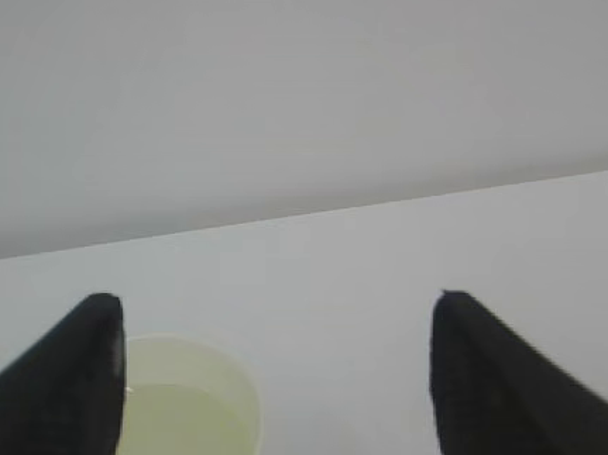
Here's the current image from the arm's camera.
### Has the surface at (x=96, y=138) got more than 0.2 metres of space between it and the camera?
yep

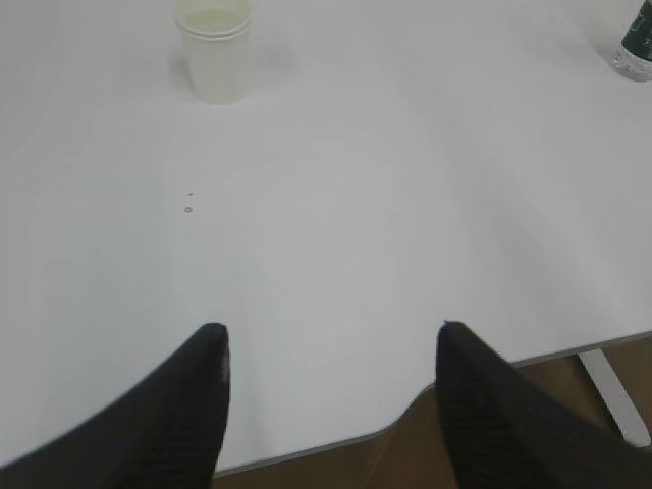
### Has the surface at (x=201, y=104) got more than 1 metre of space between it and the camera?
nope

